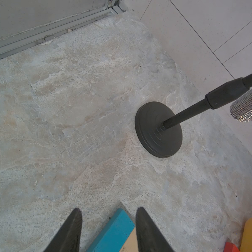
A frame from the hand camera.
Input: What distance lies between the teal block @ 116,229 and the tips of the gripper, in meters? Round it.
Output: about 0.12 metres
